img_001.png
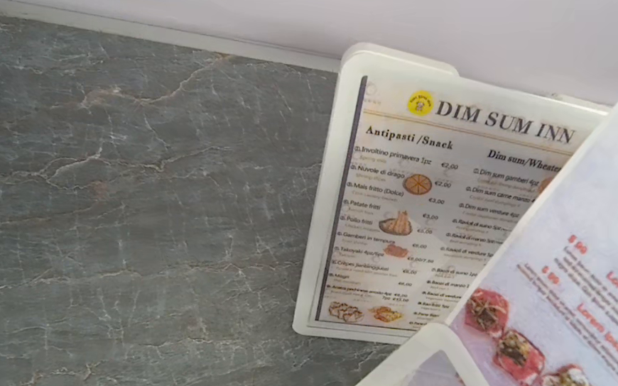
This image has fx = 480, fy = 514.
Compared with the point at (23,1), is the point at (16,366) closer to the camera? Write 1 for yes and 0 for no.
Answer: 1
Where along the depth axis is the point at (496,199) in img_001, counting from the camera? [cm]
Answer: around 27.8 cm
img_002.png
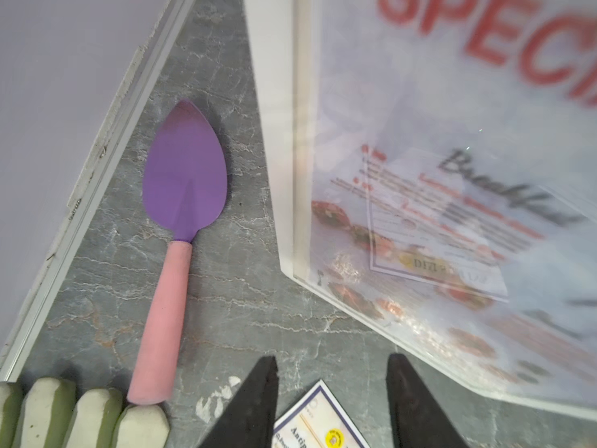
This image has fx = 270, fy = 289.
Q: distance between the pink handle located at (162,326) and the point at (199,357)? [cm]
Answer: around 4.1 cm
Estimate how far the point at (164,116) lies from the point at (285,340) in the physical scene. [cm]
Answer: around 21.6 cm
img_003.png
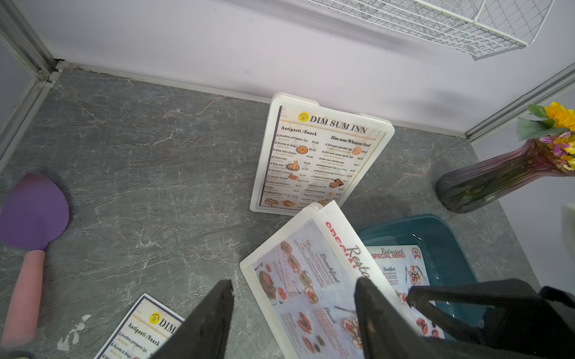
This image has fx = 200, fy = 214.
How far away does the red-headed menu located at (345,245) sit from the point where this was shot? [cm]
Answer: around 17.2 cm
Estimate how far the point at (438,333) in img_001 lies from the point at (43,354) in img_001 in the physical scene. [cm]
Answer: around 28.3 cm
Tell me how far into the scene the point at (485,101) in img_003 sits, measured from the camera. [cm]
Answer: around 61.0 cm
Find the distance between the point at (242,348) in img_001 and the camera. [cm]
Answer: around 36.7 cm
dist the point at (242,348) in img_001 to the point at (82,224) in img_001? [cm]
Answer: around 15.1 cm
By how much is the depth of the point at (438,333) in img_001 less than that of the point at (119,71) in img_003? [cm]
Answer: 22.8 cm
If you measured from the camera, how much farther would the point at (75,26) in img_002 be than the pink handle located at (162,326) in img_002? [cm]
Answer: around 5.3 cm
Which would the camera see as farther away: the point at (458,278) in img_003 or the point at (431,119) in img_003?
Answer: the point at (431,119) in img_003
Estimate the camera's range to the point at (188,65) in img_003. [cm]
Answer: around 44.6 cm
